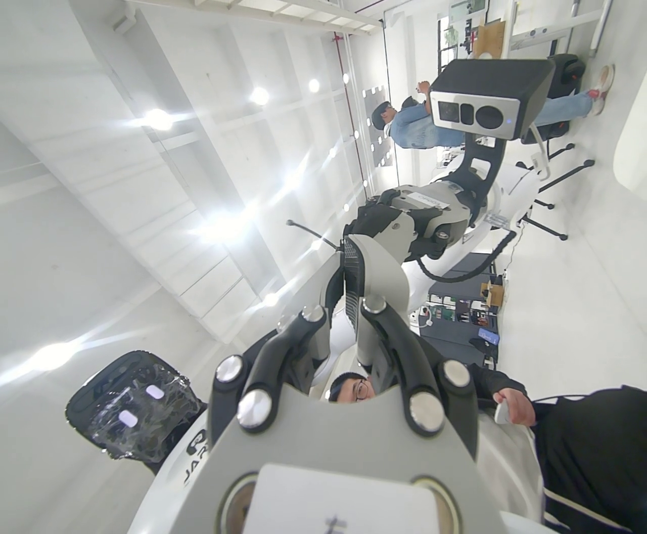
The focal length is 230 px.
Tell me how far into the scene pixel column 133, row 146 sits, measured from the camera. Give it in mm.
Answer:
about 2275 mm
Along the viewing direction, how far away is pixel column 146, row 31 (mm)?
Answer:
about 2367 mm
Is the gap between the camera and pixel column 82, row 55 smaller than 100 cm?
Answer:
no
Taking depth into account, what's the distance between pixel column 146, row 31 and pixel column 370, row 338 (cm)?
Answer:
about 387.3 cm
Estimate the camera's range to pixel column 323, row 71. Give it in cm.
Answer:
about 463.2 cm
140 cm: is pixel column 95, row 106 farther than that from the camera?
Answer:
yes
